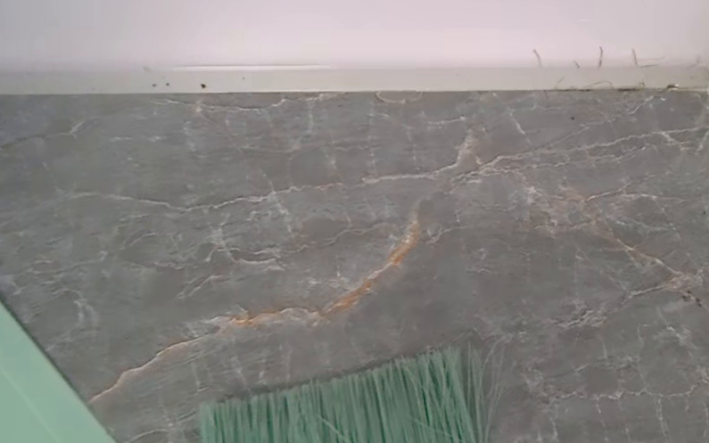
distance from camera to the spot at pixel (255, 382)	29.9cm.
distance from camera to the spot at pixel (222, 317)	32.0cm.
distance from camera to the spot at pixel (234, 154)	38.1cm.
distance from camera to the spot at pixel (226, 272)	33.5cm.
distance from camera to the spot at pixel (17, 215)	36.5cm.
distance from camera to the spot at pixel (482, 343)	29.9cm.
